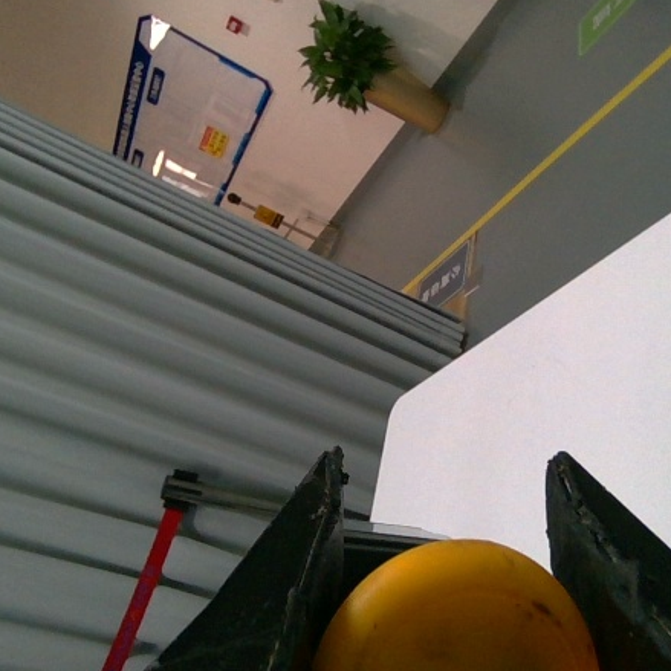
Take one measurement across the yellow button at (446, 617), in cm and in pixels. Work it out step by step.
True size ≈ 3.1 cm
Opposite edges: (333, 617), (581, 617)
Size in the image = 581 - 333 = 248 px
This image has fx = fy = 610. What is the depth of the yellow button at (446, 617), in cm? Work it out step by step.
Depth = focal length · true size / size in the image = 610 · 3.1 / 248 = 7.6 cm
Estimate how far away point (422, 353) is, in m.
2.187
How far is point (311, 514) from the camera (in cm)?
8.0
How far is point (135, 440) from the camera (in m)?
1.651
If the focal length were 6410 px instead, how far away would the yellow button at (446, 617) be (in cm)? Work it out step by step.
Depth = focal length · true size / size in the image = 6410 · 3.1 / 248 = 80.1 cm
